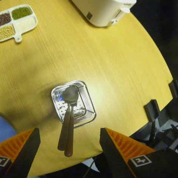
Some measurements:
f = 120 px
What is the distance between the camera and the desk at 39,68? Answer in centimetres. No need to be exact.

about 32cm

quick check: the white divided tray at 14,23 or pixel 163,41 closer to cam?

the white divided tray at 14,23

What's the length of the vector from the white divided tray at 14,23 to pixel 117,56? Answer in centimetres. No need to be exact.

about 36cm

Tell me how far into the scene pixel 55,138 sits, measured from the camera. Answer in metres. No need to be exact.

about 0.32m

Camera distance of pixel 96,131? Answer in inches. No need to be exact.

about 14in

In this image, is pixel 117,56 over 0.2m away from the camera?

yes

